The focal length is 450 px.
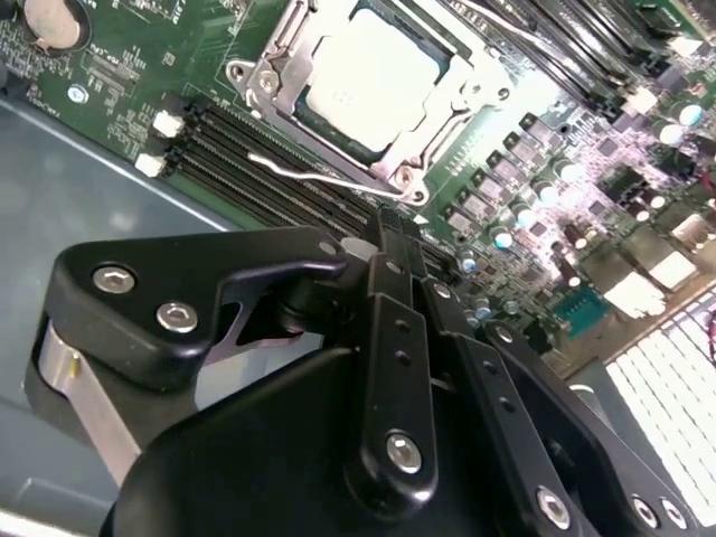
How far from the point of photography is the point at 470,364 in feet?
0.297

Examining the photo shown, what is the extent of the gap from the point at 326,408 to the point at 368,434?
0.012m

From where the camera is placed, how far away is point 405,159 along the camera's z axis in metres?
0.193

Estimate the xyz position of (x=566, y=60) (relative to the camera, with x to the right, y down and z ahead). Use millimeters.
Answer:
(83, -81, 173)

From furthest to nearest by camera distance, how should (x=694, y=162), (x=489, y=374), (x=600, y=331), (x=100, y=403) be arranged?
(x=600, y=331) → (x=694, y=162) → (x=489, y=374) → (x=100, y=403)

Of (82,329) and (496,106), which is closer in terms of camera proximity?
(82,329)

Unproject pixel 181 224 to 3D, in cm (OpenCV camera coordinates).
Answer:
(-7.8, -1.9, 19.8)

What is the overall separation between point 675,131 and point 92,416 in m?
0.219

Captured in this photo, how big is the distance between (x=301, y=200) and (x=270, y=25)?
0.073 m

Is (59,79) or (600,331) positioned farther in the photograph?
(600,331)

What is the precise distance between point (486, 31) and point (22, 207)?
181 mm

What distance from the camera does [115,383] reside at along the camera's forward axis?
6.9 cm

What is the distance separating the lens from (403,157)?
19.0cm

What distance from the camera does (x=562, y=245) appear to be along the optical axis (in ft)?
0.715

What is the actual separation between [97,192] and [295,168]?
3.23 inches

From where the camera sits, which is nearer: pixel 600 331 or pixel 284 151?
pixel 284 151

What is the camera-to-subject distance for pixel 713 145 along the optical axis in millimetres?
186

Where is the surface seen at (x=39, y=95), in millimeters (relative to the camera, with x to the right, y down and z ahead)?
(-135, -73, 187)

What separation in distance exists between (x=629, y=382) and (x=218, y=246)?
0.193 meters

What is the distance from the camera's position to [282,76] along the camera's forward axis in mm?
174

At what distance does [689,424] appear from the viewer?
16.7 centimetres

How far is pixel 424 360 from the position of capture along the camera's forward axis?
8.5 cm

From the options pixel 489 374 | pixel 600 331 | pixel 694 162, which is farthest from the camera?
pixel 600 331
